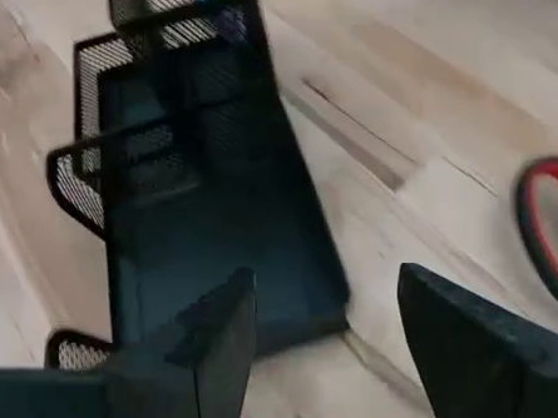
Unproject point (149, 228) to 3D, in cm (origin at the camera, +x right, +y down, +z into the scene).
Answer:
(-6.8, 1.0, 21.5)

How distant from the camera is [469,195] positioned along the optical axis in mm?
200

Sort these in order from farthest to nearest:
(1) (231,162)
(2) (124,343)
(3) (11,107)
(3) (11,107) > (1) (231,162) > (2) (124,343)

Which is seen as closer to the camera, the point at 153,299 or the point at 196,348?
the point at 196,348

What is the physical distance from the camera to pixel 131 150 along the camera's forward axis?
20.6 centimetres

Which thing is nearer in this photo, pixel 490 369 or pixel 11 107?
pixel 490 369

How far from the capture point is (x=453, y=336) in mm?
76

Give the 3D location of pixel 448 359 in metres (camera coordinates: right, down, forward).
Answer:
(0.033, 0.030, 0.078)

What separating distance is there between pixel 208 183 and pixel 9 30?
0.770ft

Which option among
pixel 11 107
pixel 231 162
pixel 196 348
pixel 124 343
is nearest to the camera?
pixel 196 348

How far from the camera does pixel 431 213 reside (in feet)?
0.653

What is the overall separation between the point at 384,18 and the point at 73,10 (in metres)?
0.238

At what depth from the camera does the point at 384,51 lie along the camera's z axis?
0.829ft

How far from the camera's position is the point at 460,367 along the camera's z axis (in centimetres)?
7.4

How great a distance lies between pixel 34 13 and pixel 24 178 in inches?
6.39

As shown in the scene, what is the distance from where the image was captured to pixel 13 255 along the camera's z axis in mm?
224

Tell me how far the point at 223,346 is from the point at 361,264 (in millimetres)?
133

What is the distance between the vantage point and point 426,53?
24.7 centimetres

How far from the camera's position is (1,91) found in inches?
11.35

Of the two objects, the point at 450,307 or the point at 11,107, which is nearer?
the point at 450,307

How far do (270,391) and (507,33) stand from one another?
0.247 metres

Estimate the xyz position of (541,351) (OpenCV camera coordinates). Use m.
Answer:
(0.040, 0.022, 0.060)

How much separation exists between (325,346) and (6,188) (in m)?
0.210
